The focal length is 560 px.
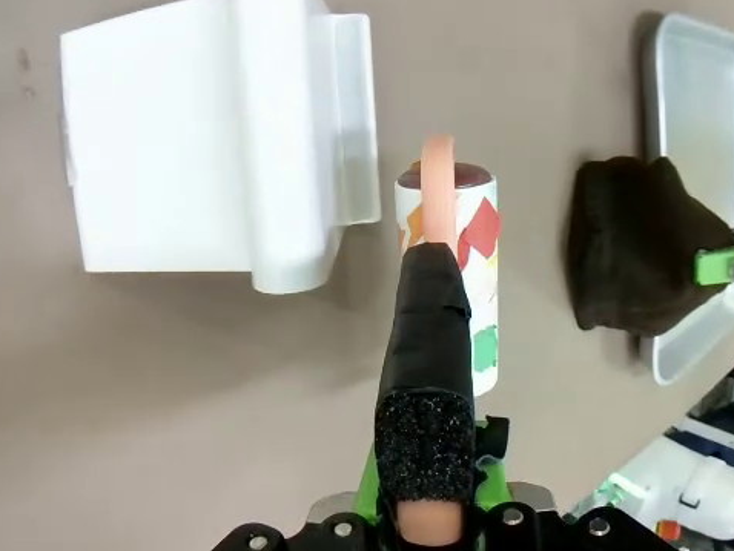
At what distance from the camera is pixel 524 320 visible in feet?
1.282

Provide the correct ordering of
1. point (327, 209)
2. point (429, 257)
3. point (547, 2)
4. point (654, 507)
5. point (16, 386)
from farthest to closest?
point (654, 507), point (547, 2), point (16, 386), point (327, 209), point (429, 257)

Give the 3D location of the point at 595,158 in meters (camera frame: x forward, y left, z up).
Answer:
(0.406, -0.178, 0.092)

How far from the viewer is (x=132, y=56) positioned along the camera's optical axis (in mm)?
186

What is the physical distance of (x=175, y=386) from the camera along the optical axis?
10.03 inches

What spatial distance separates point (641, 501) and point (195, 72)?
0.843 m

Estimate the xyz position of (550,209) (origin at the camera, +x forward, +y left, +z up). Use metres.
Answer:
(0.385, -0.132, 0.048)

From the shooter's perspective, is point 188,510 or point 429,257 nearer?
point 429,257

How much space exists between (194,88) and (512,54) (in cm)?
23.1

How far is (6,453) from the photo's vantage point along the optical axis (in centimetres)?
21.1

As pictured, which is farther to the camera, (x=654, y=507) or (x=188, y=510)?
(x=654, y=507)

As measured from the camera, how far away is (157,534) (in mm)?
262

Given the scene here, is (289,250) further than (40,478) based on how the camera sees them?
No

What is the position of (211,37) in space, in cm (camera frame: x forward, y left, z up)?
(17.6, 5.4, 8.2)

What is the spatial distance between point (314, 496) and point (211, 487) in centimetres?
6.8

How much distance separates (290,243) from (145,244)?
6.9 cm

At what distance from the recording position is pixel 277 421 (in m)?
0.291

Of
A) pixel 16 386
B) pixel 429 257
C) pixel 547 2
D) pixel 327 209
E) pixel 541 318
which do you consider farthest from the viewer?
pixel 541 318

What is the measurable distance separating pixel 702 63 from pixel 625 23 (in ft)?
0.541

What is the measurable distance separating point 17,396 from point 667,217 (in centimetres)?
40.8

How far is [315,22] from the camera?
0.183 metres

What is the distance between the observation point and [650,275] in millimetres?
369

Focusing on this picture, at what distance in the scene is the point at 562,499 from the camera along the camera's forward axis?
0.491 meters
